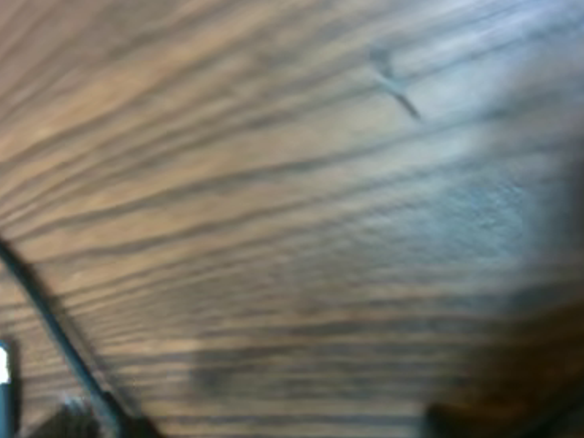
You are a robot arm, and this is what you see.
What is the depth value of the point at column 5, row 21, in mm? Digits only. 139
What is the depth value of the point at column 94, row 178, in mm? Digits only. 132
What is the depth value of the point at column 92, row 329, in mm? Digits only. 141
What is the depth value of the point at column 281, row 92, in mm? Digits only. 105
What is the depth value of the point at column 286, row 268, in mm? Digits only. 110
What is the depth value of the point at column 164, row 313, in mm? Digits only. 127
